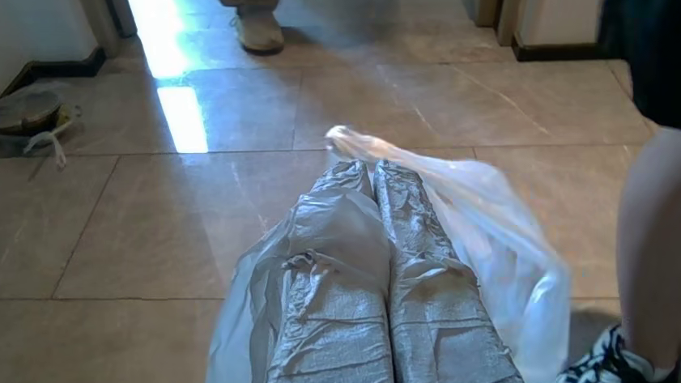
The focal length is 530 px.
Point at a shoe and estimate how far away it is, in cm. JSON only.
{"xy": [260, 34], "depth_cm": 151.9}
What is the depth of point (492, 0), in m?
1.519
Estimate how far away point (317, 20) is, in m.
1.680
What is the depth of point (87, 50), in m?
1.497
